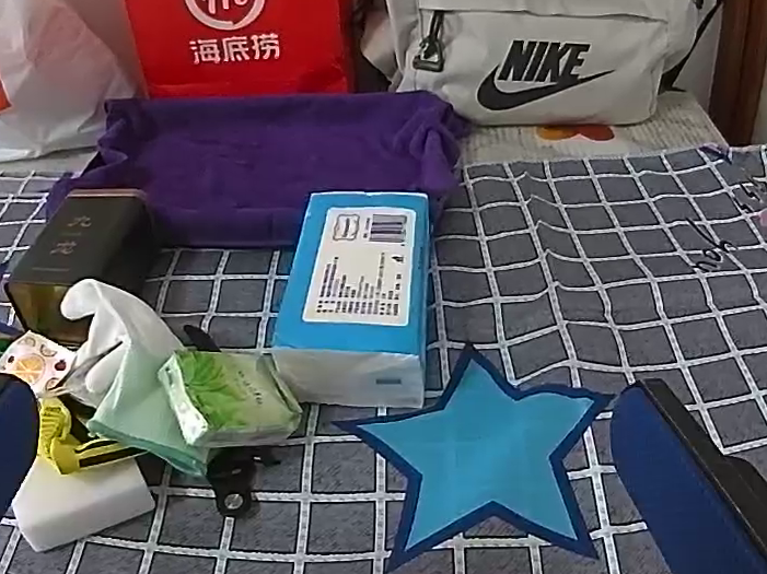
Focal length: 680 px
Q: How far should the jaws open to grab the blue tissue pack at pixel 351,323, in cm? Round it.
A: Around 9cm across.
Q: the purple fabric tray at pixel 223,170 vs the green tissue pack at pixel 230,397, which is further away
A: Farther: the purple fabric tray
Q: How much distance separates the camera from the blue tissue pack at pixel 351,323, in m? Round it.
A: The camera is 0.40m from the blue tissue pack at pixel 351,323.
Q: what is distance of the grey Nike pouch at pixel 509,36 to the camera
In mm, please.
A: The camera is 639mm from the grey Nike pouch at pixel 509,36.
